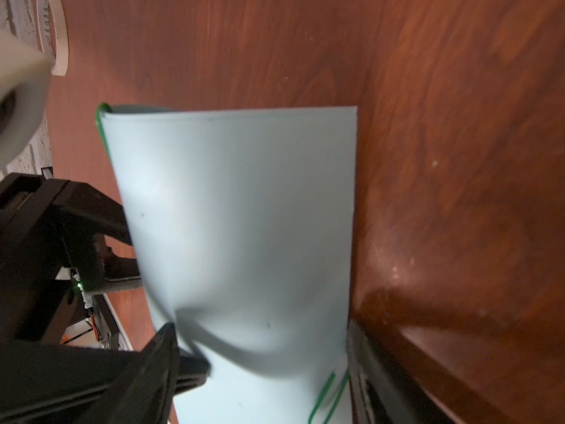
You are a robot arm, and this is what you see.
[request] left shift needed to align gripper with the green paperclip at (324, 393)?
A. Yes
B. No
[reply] B. No
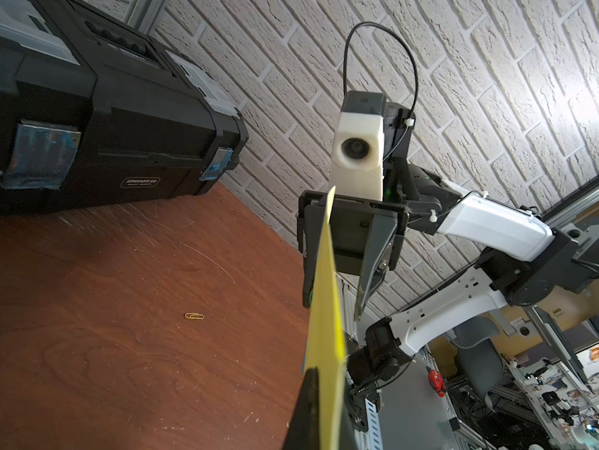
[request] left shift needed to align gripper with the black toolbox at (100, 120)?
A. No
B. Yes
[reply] B. Yes
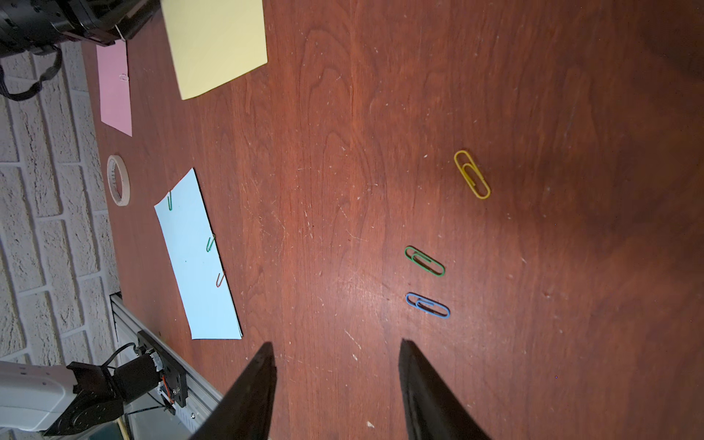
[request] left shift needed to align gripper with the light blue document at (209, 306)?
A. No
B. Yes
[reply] B. Yes
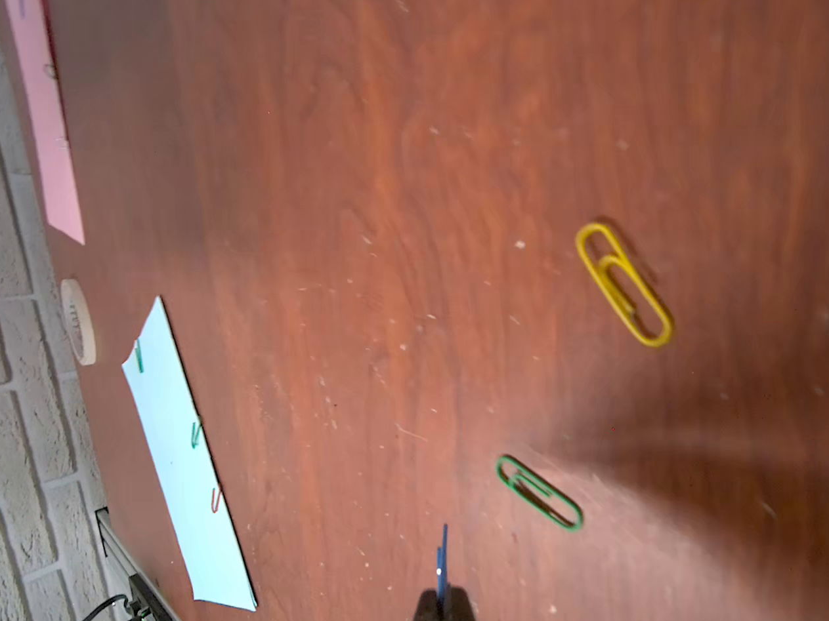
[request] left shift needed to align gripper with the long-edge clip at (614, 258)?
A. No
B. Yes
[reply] A. No
